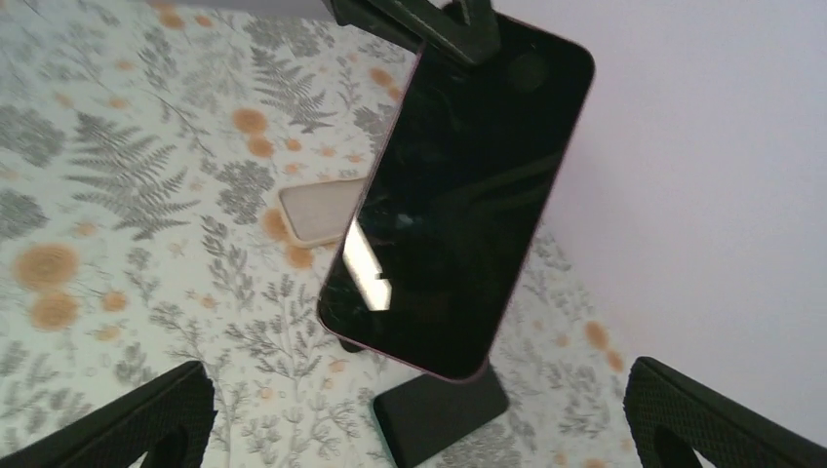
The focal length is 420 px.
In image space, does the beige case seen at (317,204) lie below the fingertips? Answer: No.
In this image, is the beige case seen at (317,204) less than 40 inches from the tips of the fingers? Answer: yes
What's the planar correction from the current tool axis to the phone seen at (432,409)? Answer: Move 0.3 inches right and 10.0 inches down.
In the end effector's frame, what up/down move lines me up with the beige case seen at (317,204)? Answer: You'd move 3.9 inches down.
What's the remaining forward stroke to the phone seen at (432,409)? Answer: 8.8 inches more.
